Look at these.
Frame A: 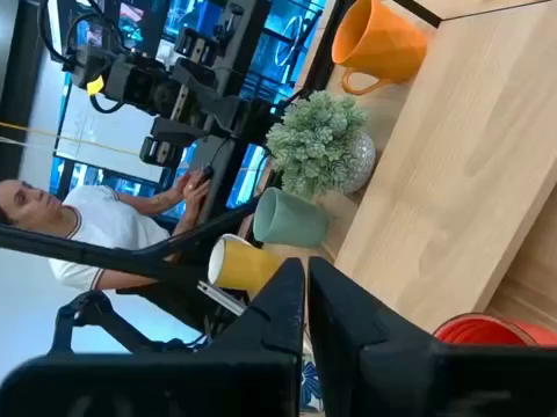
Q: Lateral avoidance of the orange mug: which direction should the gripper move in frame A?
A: left
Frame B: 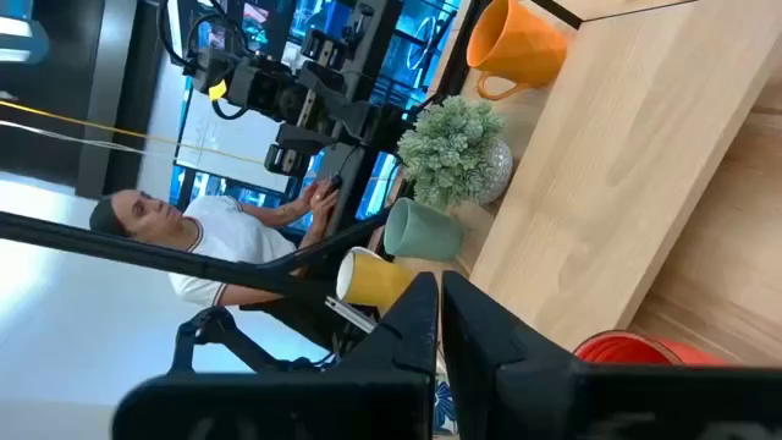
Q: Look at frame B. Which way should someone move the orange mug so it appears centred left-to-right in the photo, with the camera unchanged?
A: left
